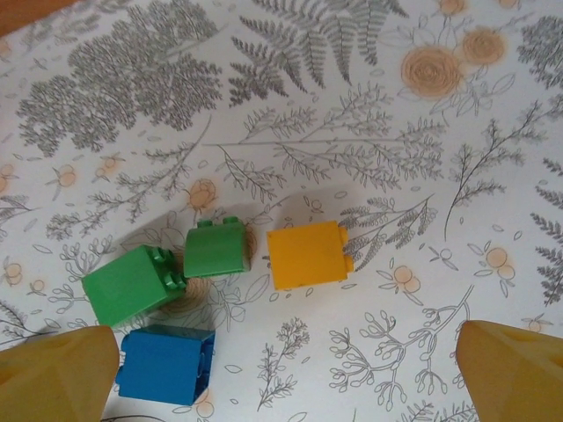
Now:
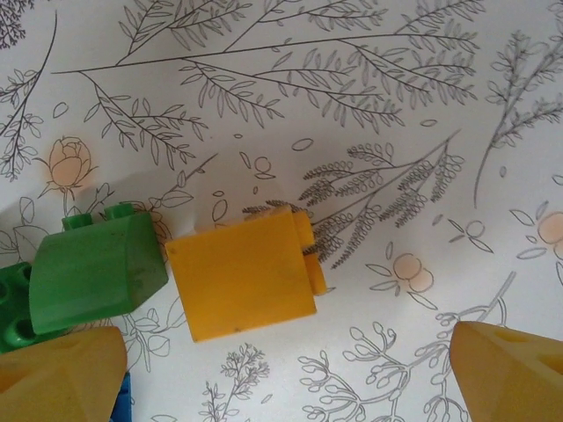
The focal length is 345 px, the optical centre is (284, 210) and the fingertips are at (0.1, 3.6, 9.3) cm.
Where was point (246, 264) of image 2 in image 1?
[309, 247]
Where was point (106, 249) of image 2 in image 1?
[227, 237]
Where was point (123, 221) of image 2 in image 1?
[237, 223]
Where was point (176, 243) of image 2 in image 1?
[272, 232]
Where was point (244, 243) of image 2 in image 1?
[310, 236]
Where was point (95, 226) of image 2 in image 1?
[218, 226]
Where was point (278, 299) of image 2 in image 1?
[326, 269]
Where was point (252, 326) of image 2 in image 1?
[310, 283]
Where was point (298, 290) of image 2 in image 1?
[338, 266]
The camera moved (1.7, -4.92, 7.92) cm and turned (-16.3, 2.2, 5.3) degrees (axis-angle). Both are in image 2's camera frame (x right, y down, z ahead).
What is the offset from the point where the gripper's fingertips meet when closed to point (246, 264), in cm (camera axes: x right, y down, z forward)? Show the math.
Match in image 1: (309, 247)
Lens distortion: small
Corrected for the turn = (309, 247) rotated by (16.3, -2.2, -5.3) degrees = (295, 146)
Shift in y = 146 - 264 = -118 px
Pixels from centre = 146 - 210 = -64 px
Depth = (focal length · move down - pixels from centre · move ahead) / shift = (345 · (-4.92) - (-64) · 7.92) / (-118) = (-1697.4 - (-506.88)) / (-118) = -1190.52 / (-118) = 10.1 cm
Right of the camera = (x - centre x) · depth / focal length = (246 - 284) · 10.1 / 345 = -1.1 cm
Down from the camera = (y - centre y) · depth / focal length = (264 - 210) · 10.1 / 345 = 1.6 cm
Offset = (right, down, depth) - fingertips = (-1.1, 1.6, 10.1) - (0.1, 3.6, 9.3) = (-1.2, -2.0, 0.8) cm
Between the fingers? no
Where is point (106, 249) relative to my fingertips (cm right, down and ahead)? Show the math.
Match in image 1: (227, 237)
Lens distortion: small
Corrected for the turn = (227, 237) rotated by (16.3, -2.2, -5.3) degrees = (210, 144)
Shift in y = 144 - 249 = -105 px
Pixels from centre = 144 - 210 = -66 px
Depth = (focal length · move down - pixels from centre · move ahead) / shift = (345 · (-4.92) - (-66) · 7.92) / (-105) = (-1697.4 - (-522.72)) / (-105) = -1174.68 / (-105) = 11.2 cm
Right of the camera = (x - centre x) · depth / focal length = (106 - 284) · 11.2 / 345 = -5.8 cm
Down from the camera = (y - centre y) · depth / focal length = (249 - 210) · 11.2 / 345 = 1.3 cm
Offset = (right, down, depth) - fingertips = (-5.8, 1.3, 11.2) - (0.1, 3.6, 9.3) = (-5.9, -2.3, 1.9) cm
Between the fingers? no
